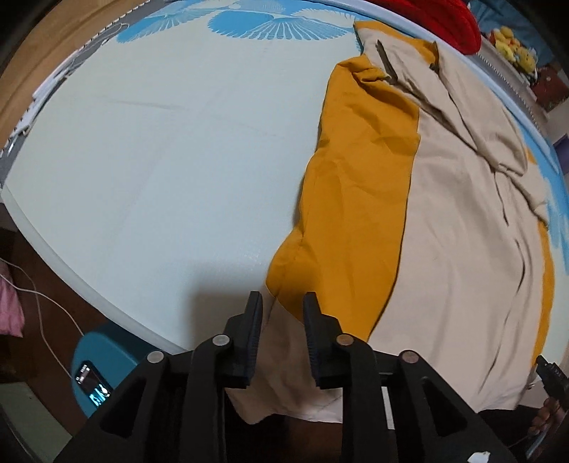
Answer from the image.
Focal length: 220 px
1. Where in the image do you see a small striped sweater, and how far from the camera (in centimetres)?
This image doesn't seem to have a small striped sweater in it.
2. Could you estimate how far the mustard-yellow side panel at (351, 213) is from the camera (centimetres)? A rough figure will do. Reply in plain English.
Approximately 16 cm.
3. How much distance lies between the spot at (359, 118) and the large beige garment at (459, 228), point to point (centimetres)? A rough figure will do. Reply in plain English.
It comes to 17 cm.
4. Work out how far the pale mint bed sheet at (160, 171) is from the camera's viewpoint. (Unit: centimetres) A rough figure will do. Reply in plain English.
About 17 cm from the camera.
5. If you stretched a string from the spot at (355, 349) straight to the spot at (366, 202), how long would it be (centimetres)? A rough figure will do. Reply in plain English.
They're about 13 cm apart.
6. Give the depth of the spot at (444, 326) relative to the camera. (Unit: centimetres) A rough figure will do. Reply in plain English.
The spot at (444, 326) sits about 17 cm away.
